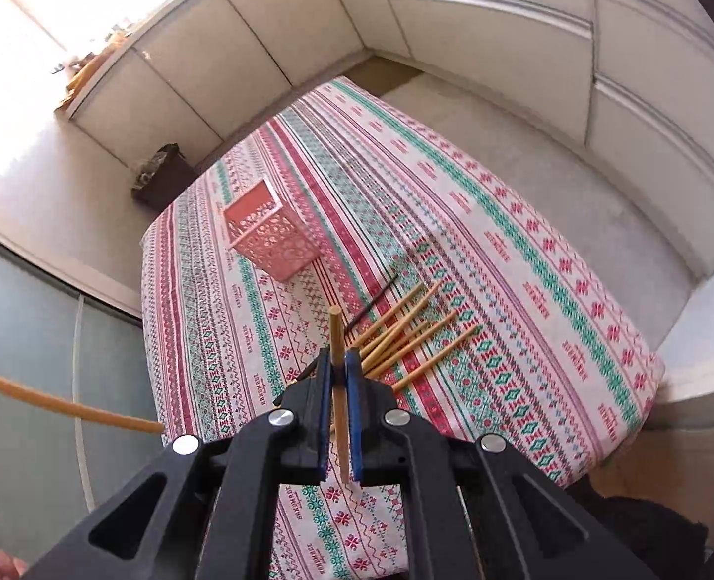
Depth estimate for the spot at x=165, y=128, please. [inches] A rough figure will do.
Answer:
~39in.
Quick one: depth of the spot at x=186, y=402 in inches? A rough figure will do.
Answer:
~14in.
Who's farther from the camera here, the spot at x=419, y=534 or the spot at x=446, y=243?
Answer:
The spot at x=446, y=243.
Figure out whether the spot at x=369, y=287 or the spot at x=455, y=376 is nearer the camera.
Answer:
The spot at x=455, y=376.
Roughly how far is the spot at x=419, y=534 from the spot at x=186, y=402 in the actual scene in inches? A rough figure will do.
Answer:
~17in.
